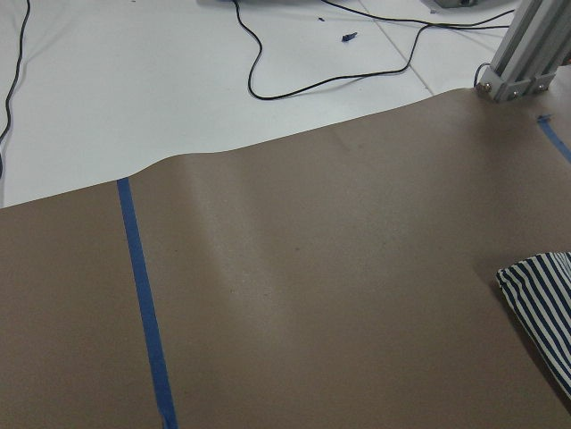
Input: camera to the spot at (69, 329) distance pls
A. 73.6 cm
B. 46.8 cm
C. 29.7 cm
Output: C
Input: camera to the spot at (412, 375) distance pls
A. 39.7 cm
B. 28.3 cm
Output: B
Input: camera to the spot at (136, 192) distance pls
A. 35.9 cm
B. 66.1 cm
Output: A
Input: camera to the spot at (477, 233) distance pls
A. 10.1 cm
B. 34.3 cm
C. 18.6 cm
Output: B
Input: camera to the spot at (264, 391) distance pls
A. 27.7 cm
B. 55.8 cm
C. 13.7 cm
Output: A
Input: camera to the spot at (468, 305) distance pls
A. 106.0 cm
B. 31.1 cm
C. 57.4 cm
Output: B
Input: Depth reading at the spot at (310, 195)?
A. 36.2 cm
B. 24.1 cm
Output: A
